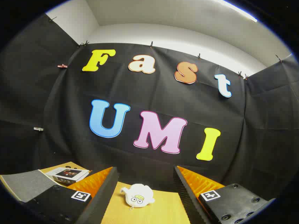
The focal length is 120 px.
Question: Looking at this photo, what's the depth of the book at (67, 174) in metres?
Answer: 0.426 m

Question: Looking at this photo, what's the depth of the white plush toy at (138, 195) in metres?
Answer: 0.422 m

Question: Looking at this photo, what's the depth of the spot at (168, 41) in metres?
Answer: 1.121 m

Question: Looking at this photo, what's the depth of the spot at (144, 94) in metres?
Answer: 0.901 m

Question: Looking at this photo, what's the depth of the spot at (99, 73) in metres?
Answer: 0.939 m

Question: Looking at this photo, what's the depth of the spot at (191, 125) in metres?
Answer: 0.854 m

